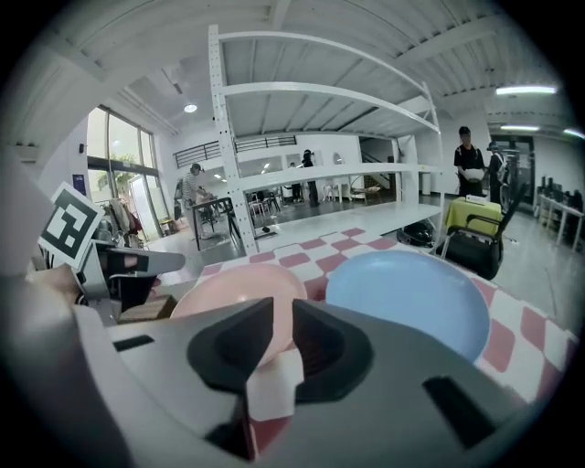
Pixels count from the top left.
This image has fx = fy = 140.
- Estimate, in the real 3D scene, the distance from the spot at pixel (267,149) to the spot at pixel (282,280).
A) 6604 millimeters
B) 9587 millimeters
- A
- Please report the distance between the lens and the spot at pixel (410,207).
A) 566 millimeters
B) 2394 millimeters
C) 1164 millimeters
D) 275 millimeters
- C
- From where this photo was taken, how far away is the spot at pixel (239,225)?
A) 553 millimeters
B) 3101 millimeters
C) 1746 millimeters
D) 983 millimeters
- A
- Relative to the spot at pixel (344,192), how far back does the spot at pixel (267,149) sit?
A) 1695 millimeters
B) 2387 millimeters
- A
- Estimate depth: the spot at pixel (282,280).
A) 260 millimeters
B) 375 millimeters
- A
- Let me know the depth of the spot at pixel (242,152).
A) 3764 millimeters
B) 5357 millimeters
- B
